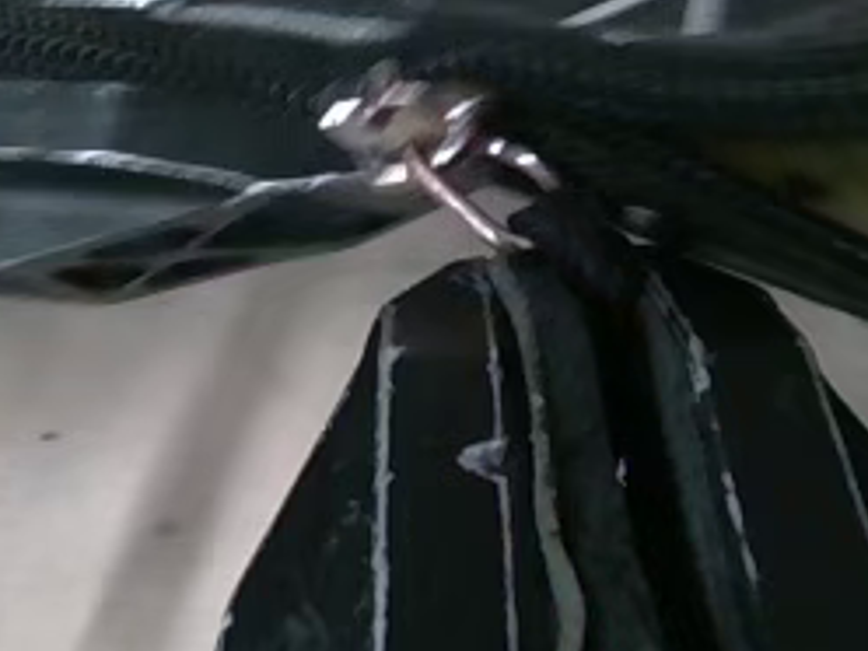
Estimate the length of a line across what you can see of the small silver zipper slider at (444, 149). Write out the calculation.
Actual size ≈ 1.3 cm
Edges: (345, 98), (522, 190)
Apparent size = √((522 − 345)² + (190 − 98)²) = 199 px
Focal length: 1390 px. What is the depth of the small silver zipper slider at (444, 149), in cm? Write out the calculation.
Distance = focal length × actual size ÷ apparent size = 1390 × 1.3 ÷ 199 = 9.1 cm
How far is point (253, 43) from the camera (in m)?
0.097
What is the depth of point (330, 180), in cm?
9.4
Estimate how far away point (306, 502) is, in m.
0.069
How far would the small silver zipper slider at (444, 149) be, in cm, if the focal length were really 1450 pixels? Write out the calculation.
Distance = focal length × actual size ÷ apparent size = 1450 × 1.3 ÷ 199 = 9.5 cm
